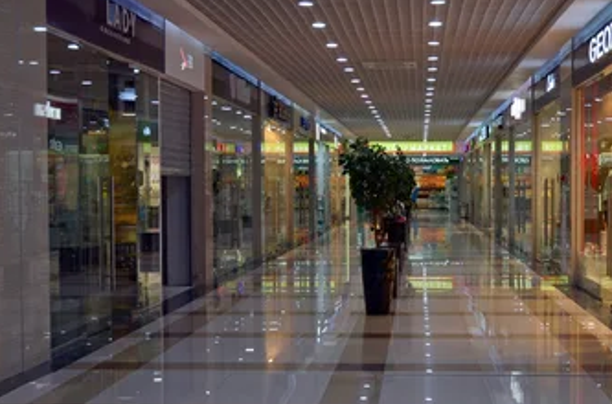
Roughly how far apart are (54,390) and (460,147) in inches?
1727

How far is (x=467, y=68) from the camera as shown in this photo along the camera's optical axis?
17.9 m

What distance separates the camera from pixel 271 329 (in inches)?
396

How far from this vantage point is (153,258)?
1258cm

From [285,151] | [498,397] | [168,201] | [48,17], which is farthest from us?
[285,151]

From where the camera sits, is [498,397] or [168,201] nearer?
[498,397]

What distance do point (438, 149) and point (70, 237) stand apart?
49.7m

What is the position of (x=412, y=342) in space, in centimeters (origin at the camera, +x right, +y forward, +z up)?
(98, 919, -129)

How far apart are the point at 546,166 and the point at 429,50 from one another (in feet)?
13.2

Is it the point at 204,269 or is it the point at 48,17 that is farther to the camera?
the point at 204,269

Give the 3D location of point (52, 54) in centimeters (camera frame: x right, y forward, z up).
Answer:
(-217, 872, 126)

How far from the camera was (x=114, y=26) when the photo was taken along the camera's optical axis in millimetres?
10291

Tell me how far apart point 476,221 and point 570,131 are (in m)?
23.0

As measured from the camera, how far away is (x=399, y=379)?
739 centimetres

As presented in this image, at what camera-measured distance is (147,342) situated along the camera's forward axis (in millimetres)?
9328

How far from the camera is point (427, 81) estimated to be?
20236 millimetres

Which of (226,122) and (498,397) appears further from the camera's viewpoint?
(226,122)

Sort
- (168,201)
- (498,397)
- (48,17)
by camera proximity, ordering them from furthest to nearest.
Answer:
(168,201) → (48,17) → (498,397)

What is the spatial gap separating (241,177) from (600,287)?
722 cm

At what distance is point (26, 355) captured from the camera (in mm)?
7929

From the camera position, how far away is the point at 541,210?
18.6m

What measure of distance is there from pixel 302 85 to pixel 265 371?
1379cm

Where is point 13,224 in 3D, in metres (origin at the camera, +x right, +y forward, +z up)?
(-2.22, 7.72, -0.18)
